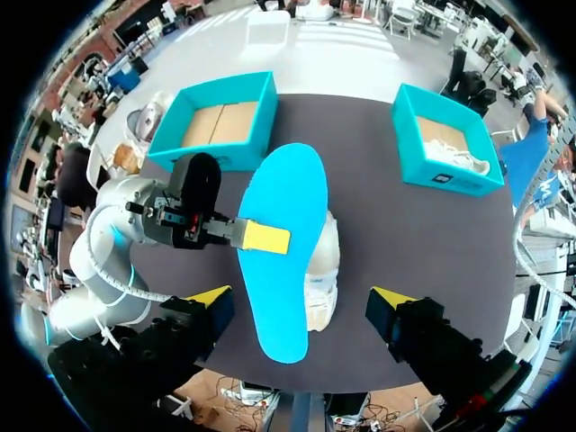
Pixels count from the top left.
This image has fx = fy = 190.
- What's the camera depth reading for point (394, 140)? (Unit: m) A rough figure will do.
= 0.52
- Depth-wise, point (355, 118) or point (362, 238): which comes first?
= point (362, 238)
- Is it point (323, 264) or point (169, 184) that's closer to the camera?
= point (169, 184)
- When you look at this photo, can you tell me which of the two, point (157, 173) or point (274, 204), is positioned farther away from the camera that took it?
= point (157, 173)
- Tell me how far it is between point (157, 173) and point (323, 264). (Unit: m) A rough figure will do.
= 0.68
